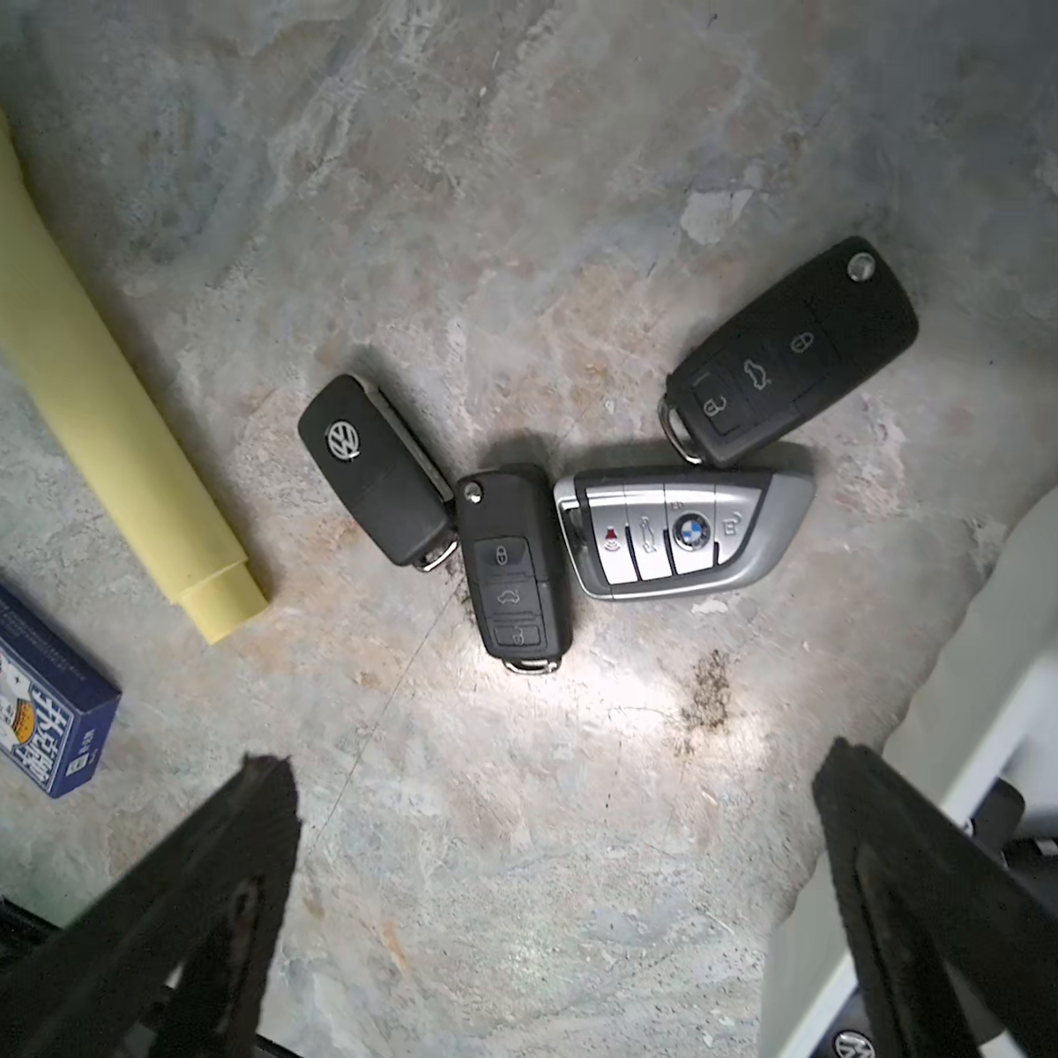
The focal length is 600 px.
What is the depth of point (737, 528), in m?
0.179
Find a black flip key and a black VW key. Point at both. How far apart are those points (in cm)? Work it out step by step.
Black flip key: pixel (792, 354), depth ≈ 16.3 cm
Black VW key: pixel (373, 469), depth ≈ 20.5 cm
Gap across the image ≈ 13.0 cm
Depth gap = 20.5 − 16.3 = 4.2 cm
Total distance = √(gap across the image² + depth gap²) = √(13.0² + 4.2²) = 13.7 cm
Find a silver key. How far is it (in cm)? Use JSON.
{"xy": [681, 531], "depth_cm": 18.3}
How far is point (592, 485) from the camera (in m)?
0.187
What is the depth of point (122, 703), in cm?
27.1
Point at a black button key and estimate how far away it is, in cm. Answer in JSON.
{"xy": [514, 566], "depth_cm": 19.8}
